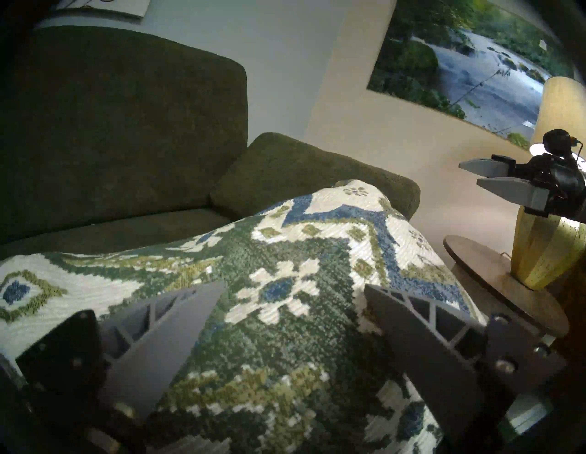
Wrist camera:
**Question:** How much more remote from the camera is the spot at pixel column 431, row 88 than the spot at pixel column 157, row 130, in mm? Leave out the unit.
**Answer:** 651

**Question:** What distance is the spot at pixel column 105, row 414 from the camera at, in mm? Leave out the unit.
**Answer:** 39

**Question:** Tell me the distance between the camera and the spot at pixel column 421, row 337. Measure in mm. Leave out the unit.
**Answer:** 70

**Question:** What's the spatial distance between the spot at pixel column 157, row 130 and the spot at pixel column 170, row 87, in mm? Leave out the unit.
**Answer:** 113

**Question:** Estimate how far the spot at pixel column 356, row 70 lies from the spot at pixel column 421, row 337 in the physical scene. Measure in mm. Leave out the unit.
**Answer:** 1693

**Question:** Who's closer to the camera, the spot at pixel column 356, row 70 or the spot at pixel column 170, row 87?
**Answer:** spot at pixel column 170, row 87

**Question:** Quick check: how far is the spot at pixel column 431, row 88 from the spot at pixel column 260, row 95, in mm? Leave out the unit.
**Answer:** 971

